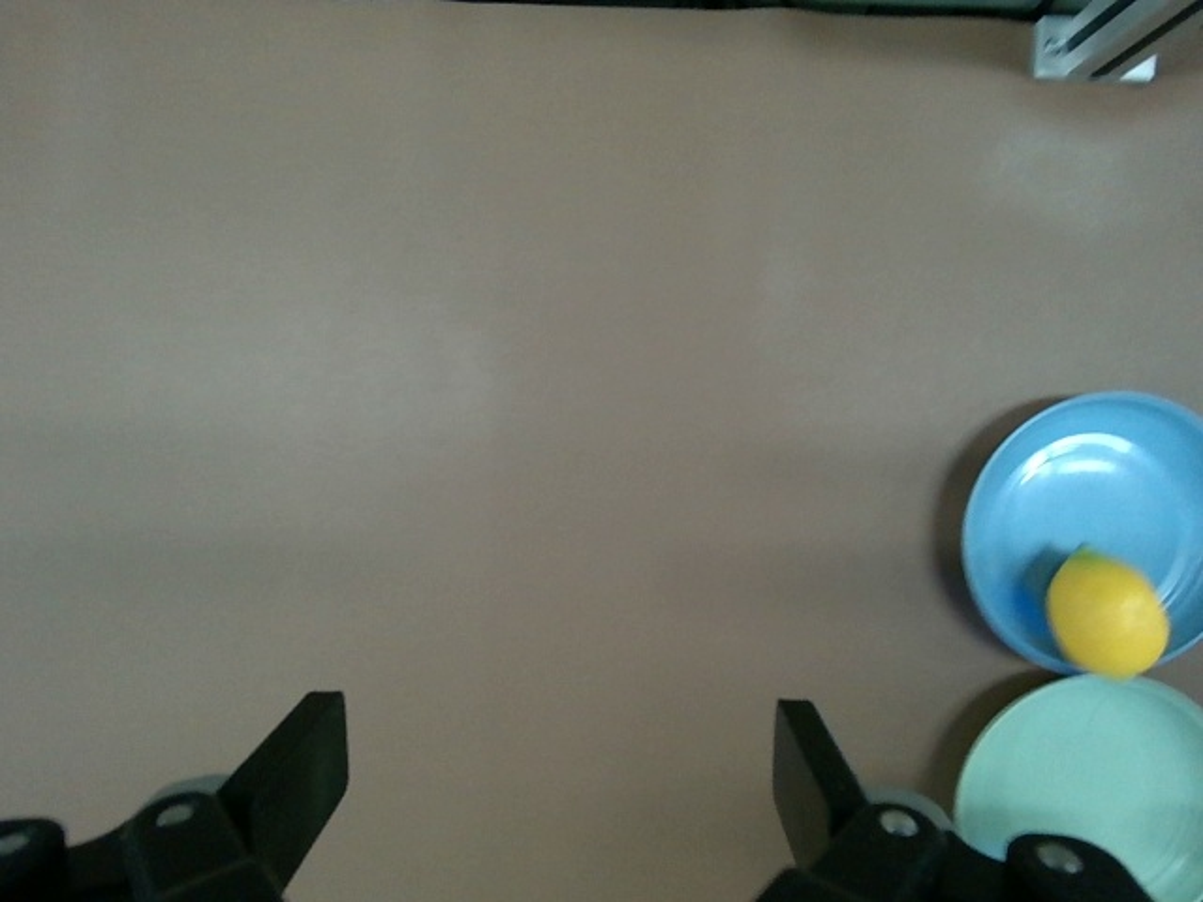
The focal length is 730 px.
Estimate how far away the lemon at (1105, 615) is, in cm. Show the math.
Real size: about 7.2 cm
Opposite edges: (1066, 655), (1145, 577)
Size in pixels = sqrt((1145 - 1066)^2 + (655 - 577)^2) = 111 px
Distance from the camera = focal length * real size / size in pixels = 730 * 7.2 / 111 = 47.4 cm
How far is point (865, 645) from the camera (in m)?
0.54
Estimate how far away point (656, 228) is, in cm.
51.7
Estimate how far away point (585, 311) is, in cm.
52.2
